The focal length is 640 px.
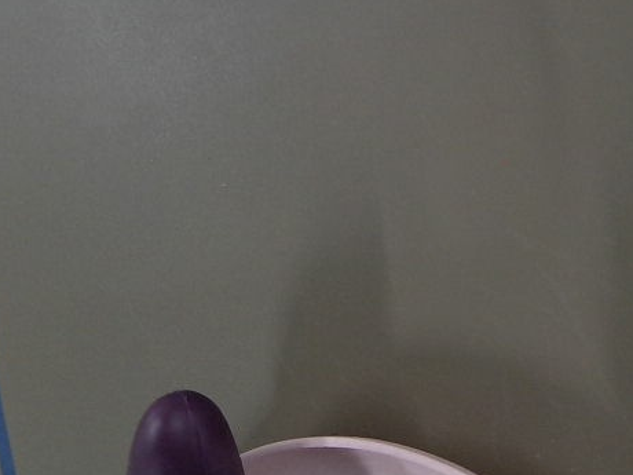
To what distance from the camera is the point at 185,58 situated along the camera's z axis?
263mm

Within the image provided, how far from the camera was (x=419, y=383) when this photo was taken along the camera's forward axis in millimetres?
235

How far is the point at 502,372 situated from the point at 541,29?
0.117 metres

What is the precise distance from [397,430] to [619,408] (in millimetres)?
80

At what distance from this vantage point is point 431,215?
0.226m

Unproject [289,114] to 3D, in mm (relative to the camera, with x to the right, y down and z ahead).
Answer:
(-10, -47, 245)

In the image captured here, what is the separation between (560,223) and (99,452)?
0.771 feet

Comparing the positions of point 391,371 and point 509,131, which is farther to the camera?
point 391,371

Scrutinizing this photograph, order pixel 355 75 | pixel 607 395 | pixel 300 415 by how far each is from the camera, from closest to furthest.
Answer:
1. pixel 607 395
2. pixel 355 75
3. pixel 300 415

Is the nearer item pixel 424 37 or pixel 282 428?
pixel 424 37

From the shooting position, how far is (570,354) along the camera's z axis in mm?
210

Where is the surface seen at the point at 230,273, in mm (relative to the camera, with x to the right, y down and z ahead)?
(-35, 15, 267)

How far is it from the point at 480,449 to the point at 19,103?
0.831 ft

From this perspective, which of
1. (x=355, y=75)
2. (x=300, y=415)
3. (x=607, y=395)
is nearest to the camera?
(x=607, y=395)

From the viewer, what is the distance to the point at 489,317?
221mm

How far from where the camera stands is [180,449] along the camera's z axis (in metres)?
0.206

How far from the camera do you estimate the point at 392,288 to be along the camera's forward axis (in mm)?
236

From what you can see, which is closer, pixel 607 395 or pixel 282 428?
pixel 607 395

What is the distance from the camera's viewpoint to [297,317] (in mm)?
255

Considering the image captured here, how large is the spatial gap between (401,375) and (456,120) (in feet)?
0.314

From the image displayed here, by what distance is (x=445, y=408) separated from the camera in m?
0.232

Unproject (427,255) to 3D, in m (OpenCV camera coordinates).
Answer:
(0.040, 0.006, 0.228)

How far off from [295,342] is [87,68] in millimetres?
151
